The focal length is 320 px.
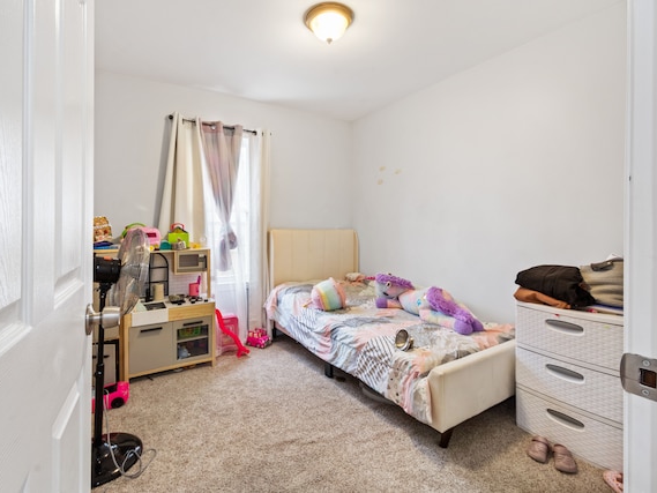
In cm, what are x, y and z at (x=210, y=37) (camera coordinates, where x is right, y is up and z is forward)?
(-91, 161, 245)

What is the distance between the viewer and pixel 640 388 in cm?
54

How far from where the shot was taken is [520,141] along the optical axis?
2.63m

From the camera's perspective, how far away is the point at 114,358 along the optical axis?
2.48 metres

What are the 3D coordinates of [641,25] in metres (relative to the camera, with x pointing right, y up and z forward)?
(0.49, 0.35, 0.53)

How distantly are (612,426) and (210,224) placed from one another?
3363 mm

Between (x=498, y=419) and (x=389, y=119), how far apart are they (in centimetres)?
312

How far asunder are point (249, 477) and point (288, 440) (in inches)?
12.9

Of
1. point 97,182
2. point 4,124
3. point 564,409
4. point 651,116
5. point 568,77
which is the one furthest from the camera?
point 97,182

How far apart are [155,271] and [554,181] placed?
11.3 ft

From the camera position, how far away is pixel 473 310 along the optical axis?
2.96 m

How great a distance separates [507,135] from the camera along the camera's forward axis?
271 cm

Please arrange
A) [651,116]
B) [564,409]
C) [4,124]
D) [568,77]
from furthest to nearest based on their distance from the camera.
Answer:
[568,77] > [564,409] > [651,116] > [4,124]

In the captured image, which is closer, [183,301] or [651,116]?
[651,116]

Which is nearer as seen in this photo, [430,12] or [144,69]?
[430,12]

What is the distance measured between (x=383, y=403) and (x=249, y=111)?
10.6 feet

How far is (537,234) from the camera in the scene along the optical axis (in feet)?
8.32

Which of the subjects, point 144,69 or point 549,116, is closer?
point 549,116

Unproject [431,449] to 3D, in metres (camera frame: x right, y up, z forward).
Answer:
(0.58, -1.15, 1.85)

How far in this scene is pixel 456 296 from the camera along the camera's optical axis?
3122 mm

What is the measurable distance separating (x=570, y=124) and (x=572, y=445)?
2.05 meters

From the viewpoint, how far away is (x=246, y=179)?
3.64m

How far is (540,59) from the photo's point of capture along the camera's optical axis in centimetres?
250
